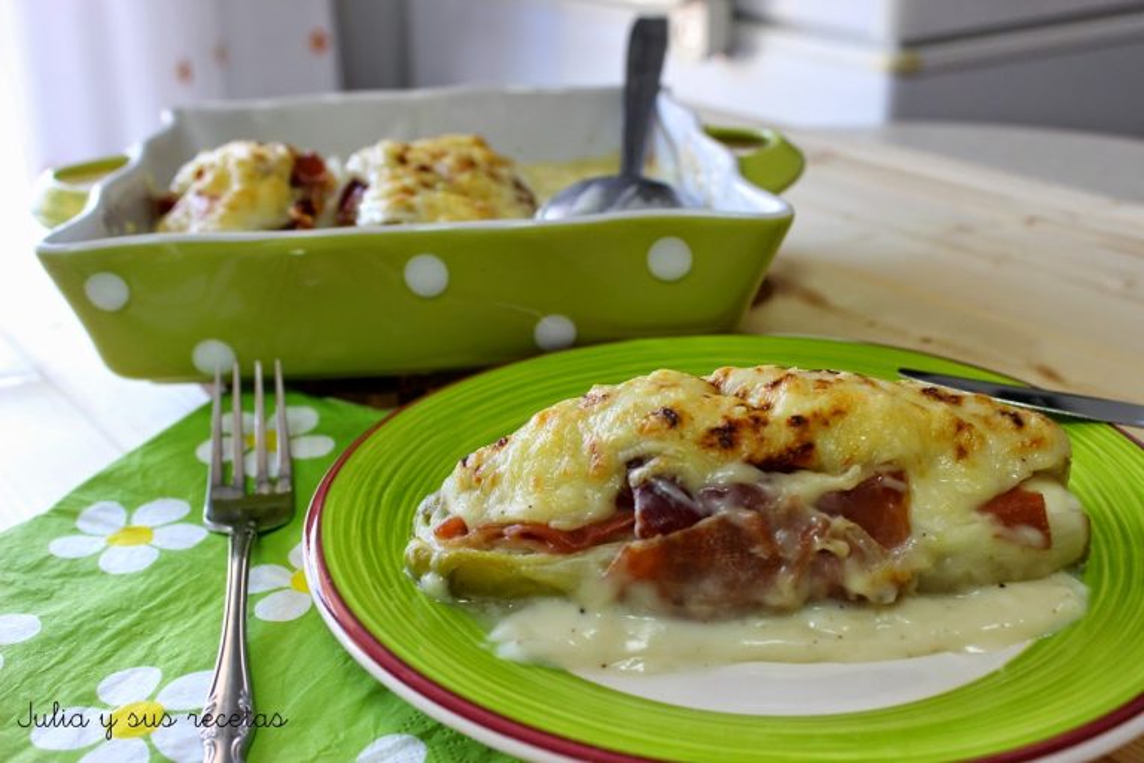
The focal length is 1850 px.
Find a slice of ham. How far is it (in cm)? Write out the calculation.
Pixel: (752, 562)
Edge pixels: (607, 574), (890, 553)
Size in the image = √((890 - 607)² + (574 - 553)²) = 284 px
Real size ≈ 7.1 cm
Depth = focal length · real size / size in the image = 1850 · 7.1 / 284 = 46.2 cm
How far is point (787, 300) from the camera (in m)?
0.676
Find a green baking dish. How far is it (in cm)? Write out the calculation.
Pixel: (419, 263)
Edge pixels: (49, 268), (788, 215)
Size in the image = √((788 - 49)² + (268 - 215)²) = 741 px
Real size ≈ 23.5 cm
Depth = focal length · real size / size in the image = 1850 · 23.5 / 741 = 58.7 cm
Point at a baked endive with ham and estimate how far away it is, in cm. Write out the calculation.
Pixel: (752, 498)
Edge pixels: (419, 510), (1062, 480)
Size in the image = √((1062 - 419)² + (510 - 480)²) = 644 px
Real size ≈ 16.2 cm
Depth = focal length · real size / size in the image = 1850 · 16.2 / 644 = 46.5 cm
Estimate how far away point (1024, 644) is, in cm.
44.9
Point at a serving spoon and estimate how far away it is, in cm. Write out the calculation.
Pixel: (633, 139)
Edge pixels: (604, 210), (665, 18)
Size in the image = √((665 - 604)² + (210 - 18)²) = 201 px
Real size ≈ 8.1 cm
Depth = focal length · real size / size in the image = 1850 · 8.1 / 201 = 74.6 cm
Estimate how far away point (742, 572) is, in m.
0.460
